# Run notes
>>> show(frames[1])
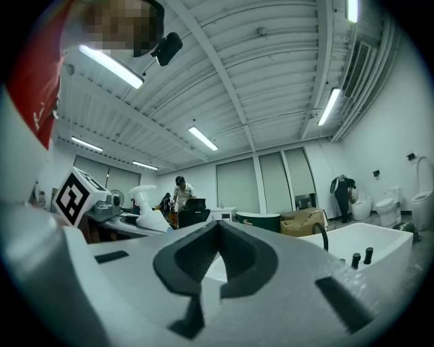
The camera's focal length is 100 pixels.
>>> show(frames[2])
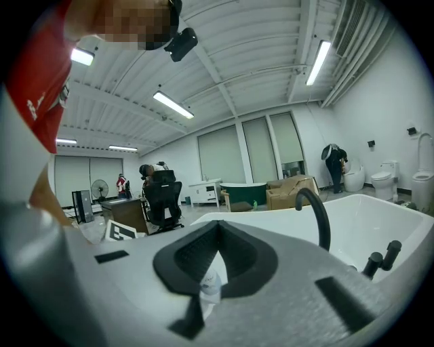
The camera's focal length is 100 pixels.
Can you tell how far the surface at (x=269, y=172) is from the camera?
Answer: 300 centimeters.
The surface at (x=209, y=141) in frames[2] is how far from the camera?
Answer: 374 centimeters.
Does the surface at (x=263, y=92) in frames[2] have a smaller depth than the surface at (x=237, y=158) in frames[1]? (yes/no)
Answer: Yes.
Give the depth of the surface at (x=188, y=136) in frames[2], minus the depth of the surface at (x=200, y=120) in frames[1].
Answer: 168 centimeters.
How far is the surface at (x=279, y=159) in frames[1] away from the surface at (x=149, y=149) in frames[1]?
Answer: 486 centimeters.
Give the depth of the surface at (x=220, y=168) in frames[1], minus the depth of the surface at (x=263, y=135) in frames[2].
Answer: 126 centimeters.
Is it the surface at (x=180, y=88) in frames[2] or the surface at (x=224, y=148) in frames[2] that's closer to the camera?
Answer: The surface at (x=180, y=88) in frames[2].
